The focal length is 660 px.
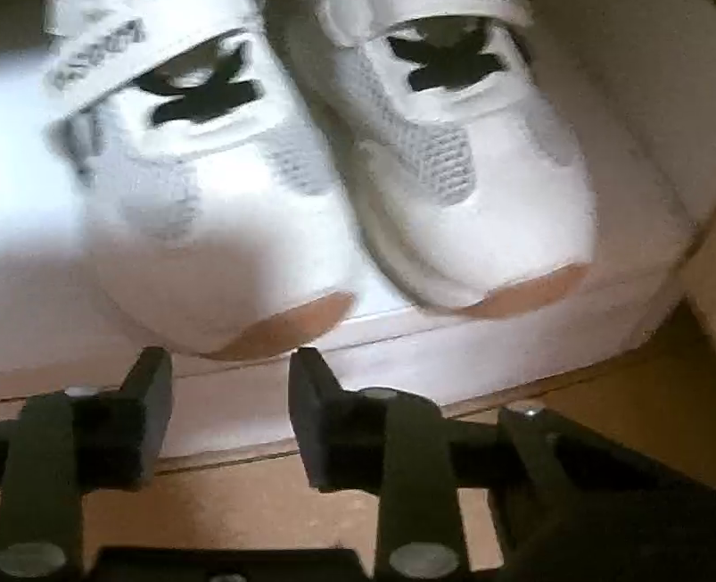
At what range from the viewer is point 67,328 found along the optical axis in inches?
7.57

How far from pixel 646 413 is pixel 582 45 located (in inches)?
6.56

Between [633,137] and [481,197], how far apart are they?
0.332ft

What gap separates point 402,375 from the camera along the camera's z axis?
254 mm

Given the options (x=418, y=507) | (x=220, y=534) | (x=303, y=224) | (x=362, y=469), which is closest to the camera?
(x=418, y=507)

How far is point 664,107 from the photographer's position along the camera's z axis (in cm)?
22.7

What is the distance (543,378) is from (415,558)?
24.8 centimetres

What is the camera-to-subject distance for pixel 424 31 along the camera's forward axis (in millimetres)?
185

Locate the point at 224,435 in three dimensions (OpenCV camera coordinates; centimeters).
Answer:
(-5.2, 5.8, 25.9)

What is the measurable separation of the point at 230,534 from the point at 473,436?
19.0cm

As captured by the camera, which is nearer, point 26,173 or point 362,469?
point 362,469

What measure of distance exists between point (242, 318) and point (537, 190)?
0.091 metres

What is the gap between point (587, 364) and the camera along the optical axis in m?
0.301

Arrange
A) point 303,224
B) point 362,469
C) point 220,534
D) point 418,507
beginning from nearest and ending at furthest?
point 418,507
point 362,469
point 303,224
point 220,534

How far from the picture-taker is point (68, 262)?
0.201m

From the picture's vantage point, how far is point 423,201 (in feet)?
0.607

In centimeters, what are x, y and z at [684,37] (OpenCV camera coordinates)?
(12.1, -8.4, 20.4)

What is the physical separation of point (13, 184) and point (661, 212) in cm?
24.4

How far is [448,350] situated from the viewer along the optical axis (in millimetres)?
248

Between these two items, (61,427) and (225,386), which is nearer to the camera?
(61,427)

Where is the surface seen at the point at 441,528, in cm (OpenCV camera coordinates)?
(1.0, 2.5, 6.8)

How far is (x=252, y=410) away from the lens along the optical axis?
246mm

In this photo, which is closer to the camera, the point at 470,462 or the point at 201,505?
the point at 470,462
